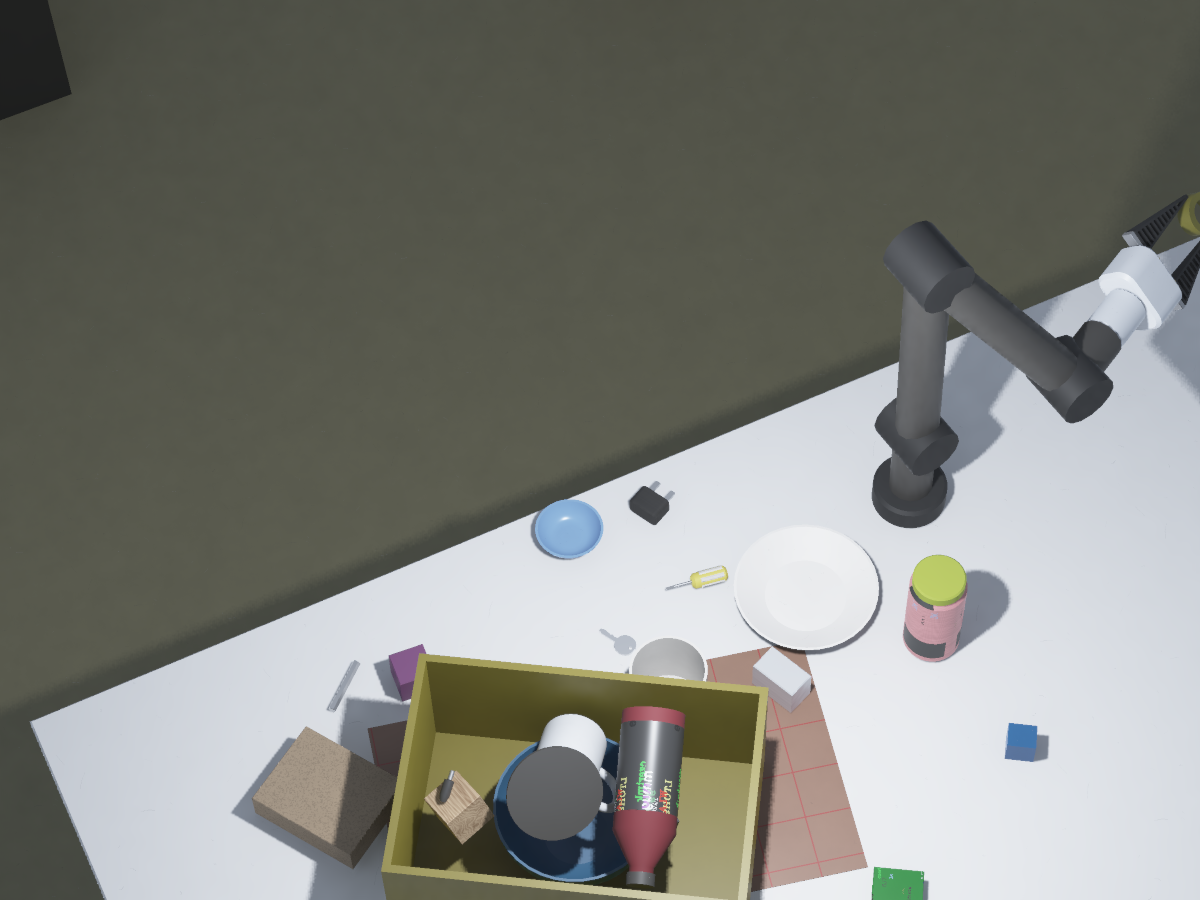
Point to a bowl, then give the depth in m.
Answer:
(569, 528), 3.604 m

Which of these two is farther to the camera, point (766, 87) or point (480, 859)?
point (766, 87)

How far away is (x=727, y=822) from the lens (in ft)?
11.139

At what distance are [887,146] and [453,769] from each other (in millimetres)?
1698

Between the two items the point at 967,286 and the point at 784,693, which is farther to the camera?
the point at 784,693

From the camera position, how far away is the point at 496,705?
11.120 feet

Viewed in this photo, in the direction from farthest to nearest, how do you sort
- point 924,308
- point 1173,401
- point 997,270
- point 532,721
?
point 997,270
point 1173,401
point 532,721
point 924,308

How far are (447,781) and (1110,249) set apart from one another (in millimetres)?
1796

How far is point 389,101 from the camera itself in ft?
15.923

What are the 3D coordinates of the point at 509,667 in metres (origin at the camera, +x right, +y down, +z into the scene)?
(-0.098, 0.235, 3.316)

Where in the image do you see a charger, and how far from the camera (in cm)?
(650, 503), 359.7 cm

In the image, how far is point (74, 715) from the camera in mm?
3487

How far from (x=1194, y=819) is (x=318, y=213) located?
189.8 cm

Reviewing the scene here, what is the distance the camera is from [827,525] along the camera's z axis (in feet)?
11.823

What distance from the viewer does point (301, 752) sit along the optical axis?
11.196ft

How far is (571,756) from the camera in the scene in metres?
3.258

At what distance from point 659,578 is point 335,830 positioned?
494 millimetres

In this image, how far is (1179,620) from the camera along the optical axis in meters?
3.526

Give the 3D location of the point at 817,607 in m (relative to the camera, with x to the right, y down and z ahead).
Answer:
(0.251, 0.182, 3.539)
